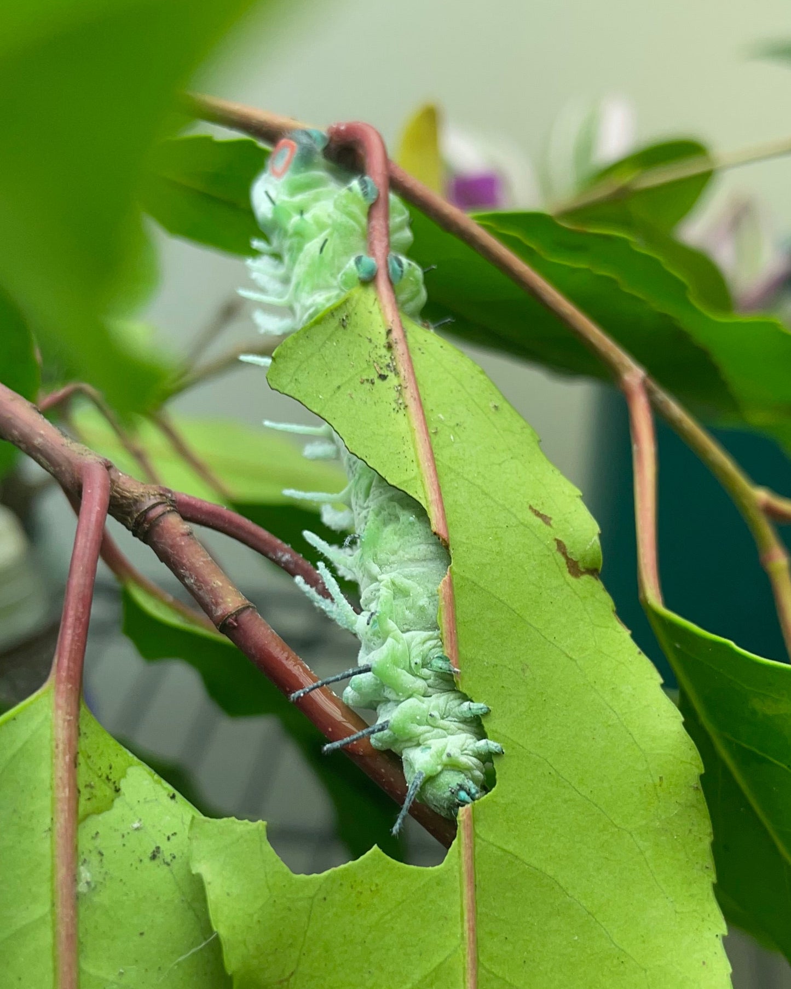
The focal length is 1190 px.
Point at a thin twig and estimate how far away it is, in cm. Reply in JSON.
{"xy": [642, 487], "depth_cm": 16.0}
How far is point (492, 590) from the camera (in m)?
0.140
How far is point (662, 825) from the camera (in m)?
0.137
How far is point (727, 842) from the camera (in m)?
0.157
